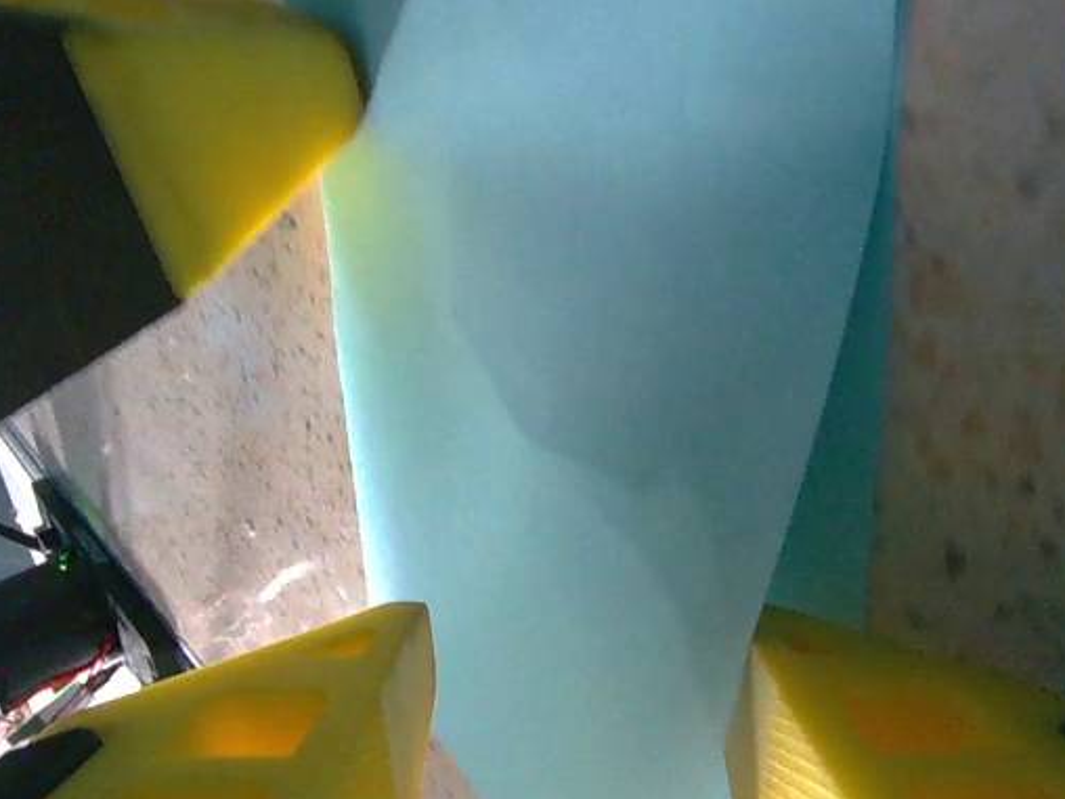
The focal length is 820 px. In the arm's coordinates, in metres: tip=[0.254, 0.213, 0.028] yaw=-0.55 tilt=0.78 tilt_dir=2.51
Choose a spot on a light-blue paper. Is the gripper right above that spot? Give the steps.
Light-blue paper: at (602, 200)
Going straight down, the gripper lands at: (683, 561)
Error right in the picture ≈ -0.014 m
Error up in the picture ≈ 0.045 m
Picture right, in the arm's axes = (cos(yaw), sin(yaw)) = (cos(-0.55), sin(-0.55)) = (0.853, -0.523)
Picture up, in the arm's axes = (-sin(yaw), cos(yaw)) = (0.523, 0.853)
Move = error right · picture right + error up · picture up = -0.014 · (0.853, -0.523) + 0.045 · (0.523, 0.853) = (0.012, 0.046) m
Target = tip + move = (0.254, 0.213) + (0.012, 0.046) = (0.266, 0.259) m
Length of the move = √(0.012² + 0.046²) = 0.048 m
Lined up (within 0.02 m)? 0.048 ≥ 0.02, so no
